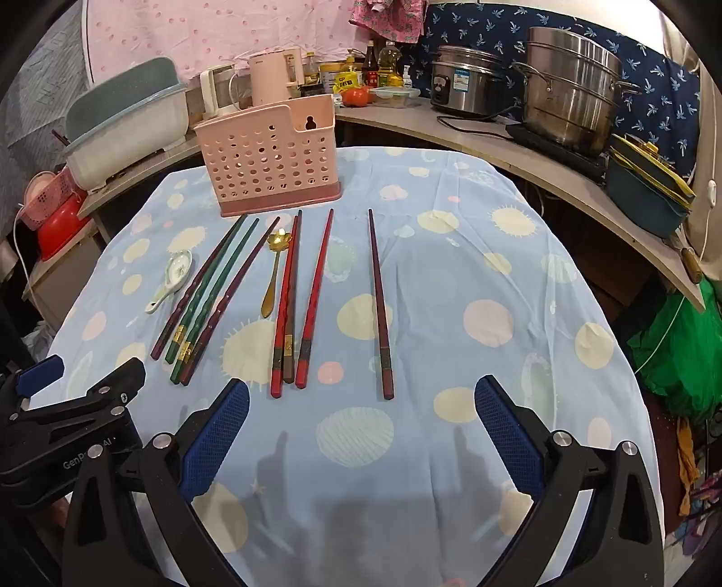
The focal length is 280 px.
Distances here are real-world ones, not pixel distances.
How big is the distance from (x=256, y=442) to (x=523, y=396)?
0.193 m

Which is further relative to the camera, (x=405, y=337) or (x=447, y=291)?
(x=447, y=291)

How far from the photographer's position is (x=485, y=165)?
44.1 centimetres

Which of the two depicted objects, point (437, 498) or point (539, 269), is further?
point (539, 269)

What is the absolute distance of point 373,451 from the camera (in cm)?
16.1

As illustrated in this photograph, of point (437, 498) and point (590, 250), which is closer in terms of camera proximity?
point (437, 498)

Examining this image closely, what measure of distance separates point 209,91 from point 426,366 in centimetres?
95.5

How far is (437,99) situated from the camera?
2.401 feet

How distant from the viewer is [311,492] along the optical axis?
0.468 ft

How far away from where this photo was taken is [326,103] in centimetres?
31.2

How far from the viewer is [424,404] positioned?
0.182 metres

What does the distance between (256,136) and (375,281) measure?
239 mm

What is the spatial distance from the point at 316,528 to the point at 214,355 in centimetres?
15.9

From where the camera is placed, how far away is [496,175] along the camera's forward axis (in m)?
0.405

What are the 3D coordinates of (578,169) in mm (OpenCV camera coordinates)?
(529, -330, 474)

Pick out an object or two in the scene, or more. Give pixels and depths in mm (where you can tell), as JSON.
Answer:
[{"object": "pink perforated utensil holder", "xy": [270, 166], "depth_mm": 323}, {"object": "steel pot", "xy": [573, 86]}, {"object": "blue spotted tablecloth", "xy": [451, 270], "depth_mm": 266}, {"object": "counter", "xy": [535, 162], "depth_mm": 472}, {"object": "rice cooker", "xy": [469, 81], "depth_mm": 622}, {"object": "white ceramic spoon", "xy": [173, 275], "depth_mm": 284}]

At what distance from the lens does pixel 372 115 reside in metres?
0.693

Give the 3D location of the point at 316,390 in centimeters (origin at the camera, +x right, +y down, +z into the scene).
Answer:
(-3.4, 6.2, 19.4)
